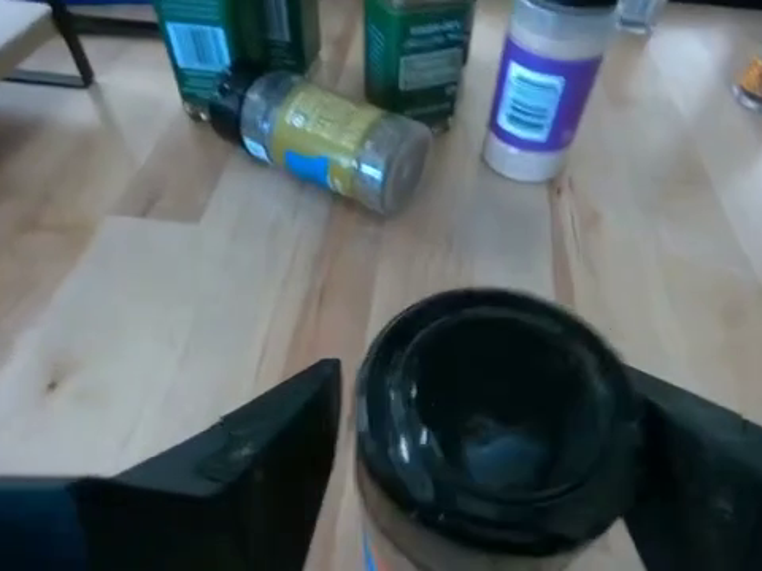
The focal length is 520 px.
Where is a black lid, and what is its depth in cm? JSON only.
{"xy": [499, 405], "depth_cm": 8.2}
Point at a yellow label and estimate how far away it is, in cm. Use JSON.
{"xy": [323, 124], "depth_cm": 23.0}
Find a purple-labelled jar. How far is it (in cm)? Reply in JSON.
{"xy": [559, 29], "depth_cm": 21.6}
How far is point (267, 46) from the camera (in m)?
0.291
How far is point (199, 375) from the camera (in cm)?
19.2
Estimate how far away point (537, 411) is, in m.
0.081
